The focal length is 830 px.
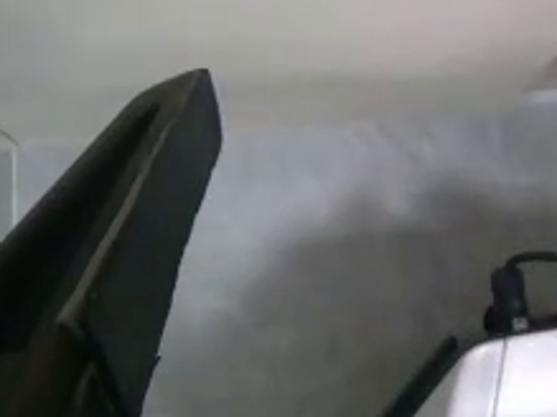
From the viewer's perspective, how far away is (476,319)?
781 mm

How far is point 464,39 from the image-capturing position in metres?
0.446

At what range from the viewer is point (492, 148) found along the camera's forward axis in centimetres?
79.7

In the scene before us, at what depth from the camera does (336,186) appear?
79.3 centimetres

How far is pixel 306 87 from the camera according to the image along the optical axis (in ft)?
1.760

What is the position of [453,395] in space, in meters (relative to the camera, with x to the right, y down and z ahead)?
(0.116, 0.123, 0.544)

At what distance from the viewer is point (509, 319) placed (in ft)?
1.880

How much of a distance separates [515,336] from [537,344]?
0.053ft

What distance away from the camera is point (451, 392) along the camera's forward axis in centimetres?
54.5

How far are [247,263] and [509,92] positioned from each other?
12.32 inches

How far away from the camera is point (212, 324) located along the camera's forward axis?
785 millimetres

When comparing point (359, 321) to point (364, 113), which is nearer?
point (364, 113)

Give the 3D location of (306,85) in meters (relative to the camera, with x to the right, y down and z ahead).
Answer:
(0.019, -0.078, 0.529)

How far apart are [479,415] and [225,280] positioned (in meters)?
0.312

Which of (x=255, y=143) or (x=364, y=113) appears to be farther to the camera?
(x=255, y=143)

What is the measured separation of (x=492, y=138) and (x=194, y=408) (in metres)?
0.370

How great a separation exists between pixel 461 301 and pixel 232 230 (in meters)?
0.224

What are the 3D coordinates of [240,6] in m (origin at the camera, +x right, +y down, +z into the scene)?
(-0.016, -0.092, 0.382)

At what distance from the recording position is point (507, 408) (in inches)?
21.29

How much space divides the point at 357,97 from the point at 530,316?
0.198 metres
